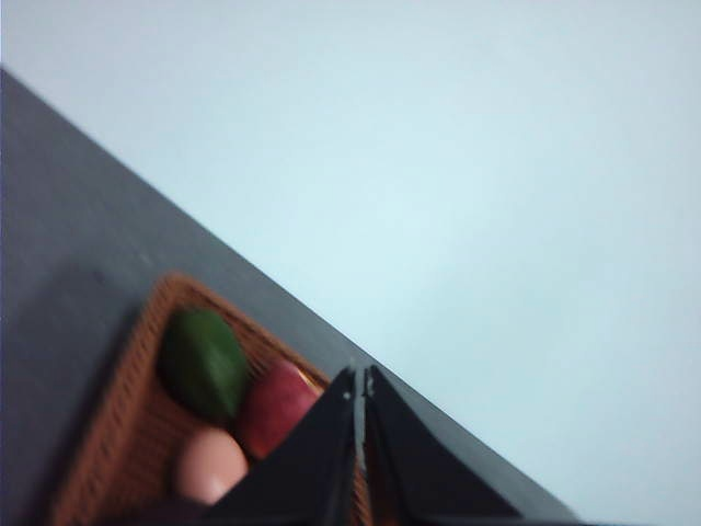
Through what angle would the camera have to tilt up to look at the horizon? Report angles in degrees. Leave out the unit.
10
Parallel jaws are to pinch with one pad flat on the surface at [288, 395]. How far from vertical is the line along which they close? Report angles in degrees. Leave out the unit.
54
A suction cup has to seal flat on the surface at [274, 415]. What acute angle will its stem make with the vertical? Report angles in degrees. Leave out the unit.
75
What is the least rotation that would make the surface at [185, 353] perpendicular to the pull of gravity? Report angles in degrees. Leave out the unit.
81
